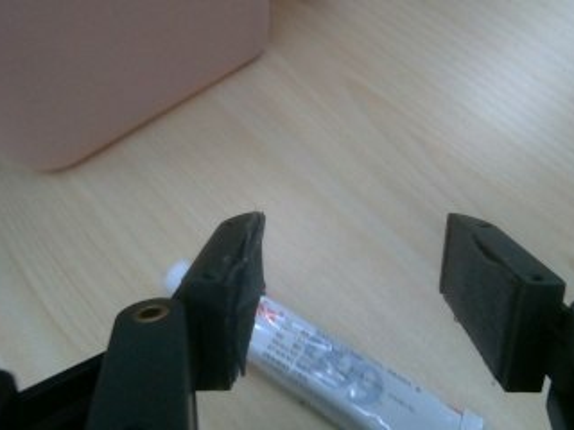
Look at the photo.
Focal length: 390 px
> Give a pixel on the pink box, and its distance along the optical axis in cm. Answer in JSON.
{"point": [90, 72], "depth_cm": 16}
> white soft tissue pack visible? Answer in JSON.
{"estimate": false}
> Am I right that pixel <18, 373> is closer to the camera than the tube located at <341, 377>, or not? Answer in JSON.
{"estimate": false}
